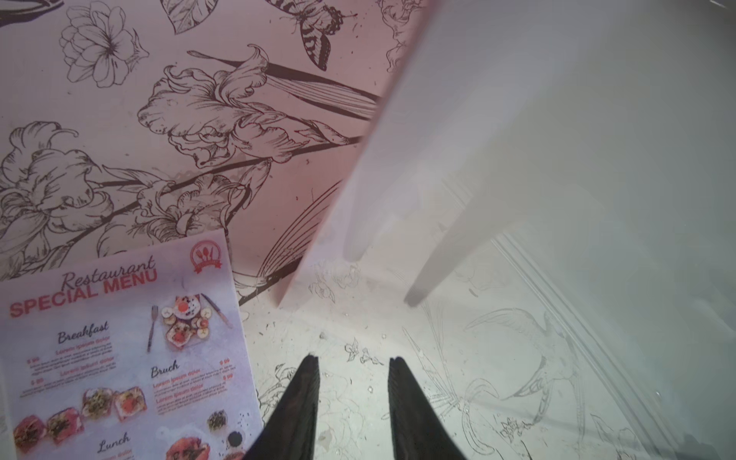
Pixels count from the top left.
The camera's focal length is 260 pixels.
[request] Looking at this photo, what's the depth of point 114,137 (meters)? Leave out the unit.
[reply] 0.188
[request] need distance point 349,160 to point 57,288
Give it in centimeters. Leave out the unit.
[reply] 21.8
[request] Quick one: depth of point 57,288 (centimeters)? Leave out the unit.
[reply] 16.9
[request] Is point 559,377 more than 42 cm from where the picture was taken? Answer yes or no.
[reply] no
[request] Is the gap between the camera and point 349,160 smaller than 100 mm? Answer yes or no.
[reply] no
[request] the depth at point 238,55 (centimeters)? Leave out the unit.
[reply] 21.6
